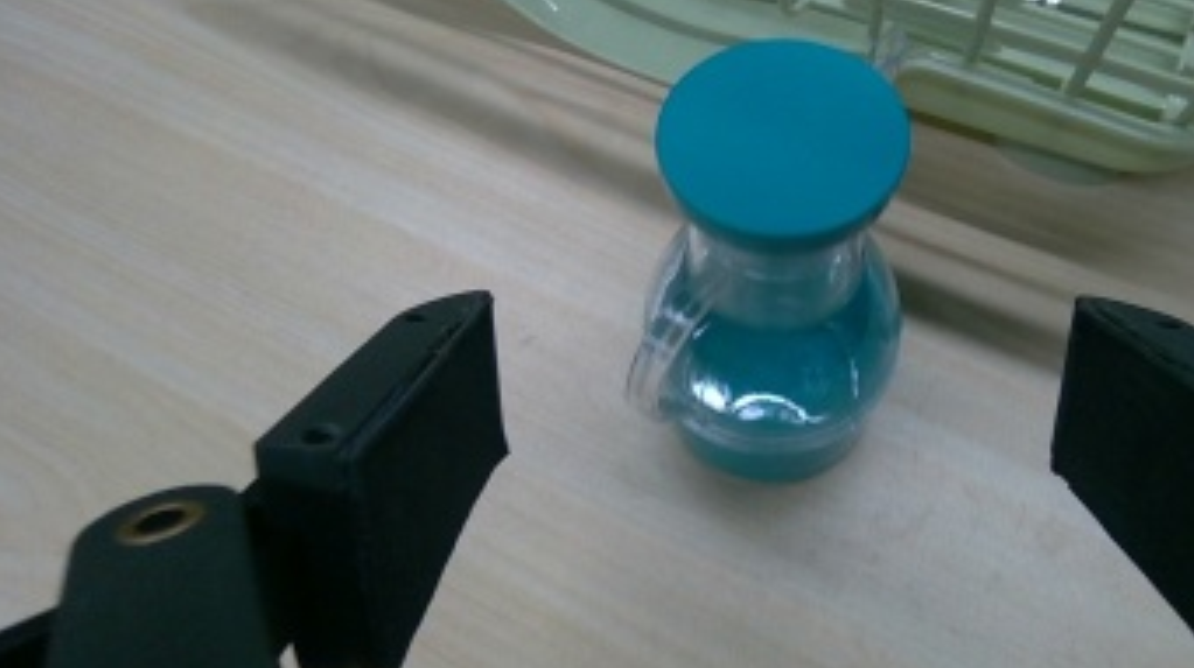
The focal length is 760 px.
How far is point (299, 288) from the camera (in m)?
0.256
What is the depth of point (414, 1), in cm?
31.6
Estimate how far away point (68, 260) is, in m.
0.267
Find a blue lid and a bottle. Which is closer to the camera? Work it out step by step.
Blue lid: pixel (782, 127), depth ~ 12.8 cm
Bottle: pixel (761, 368), depth ~ 16.0 cm
Compare the depths: 12.8 < 16.0
Closer: blue lid
